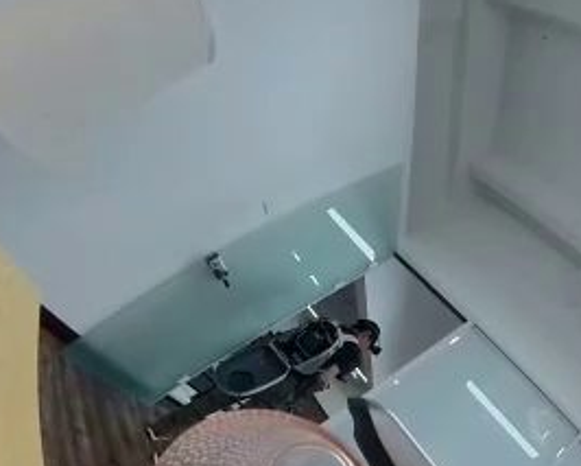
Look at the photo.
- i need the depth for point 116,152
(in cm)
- 140.3 cm
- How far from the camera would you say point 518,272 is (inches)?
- 86.9 in
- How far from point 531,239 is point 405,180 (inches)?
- 51.2 in
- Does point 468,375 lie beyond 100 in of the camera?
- no
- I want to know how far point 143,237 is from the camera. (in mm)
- 1646 mm
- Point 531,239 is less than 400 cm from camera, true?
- yes
